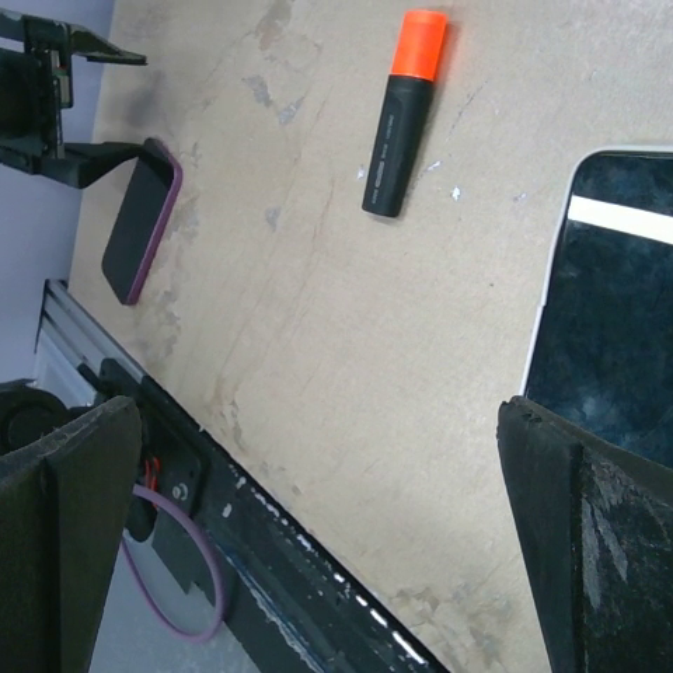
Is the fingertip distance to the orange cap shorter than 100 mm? no
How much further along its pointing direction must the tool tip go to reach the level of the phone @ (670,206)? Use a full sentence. In the pointing direction, the distance still to close between the jaws and the phone @ (670,206) is 102 mm.
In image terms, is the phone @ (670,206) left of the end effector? no
